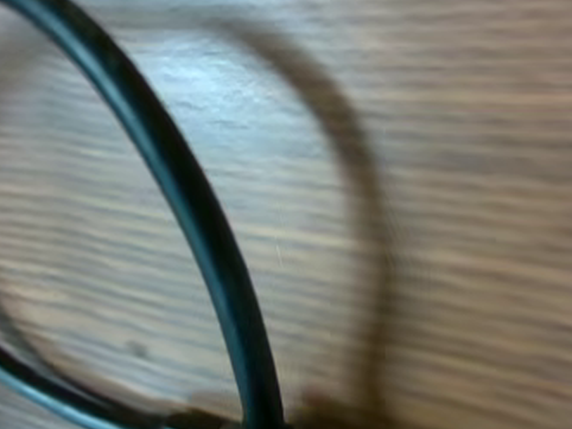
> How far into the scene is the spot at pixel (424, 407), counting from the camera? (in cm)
8.8 cm.
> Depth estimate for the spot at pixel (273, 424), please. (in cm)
8.1 cm.
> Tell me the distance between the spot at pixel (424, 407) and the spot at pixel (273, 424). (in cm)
2.5 cm.
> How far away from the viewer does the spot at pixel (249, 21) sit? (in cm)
8.9 cm.
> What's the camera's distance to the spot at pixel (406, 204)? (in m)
0.084 m.
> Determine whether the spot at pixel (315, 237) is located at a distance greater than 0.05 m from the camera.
Yes.
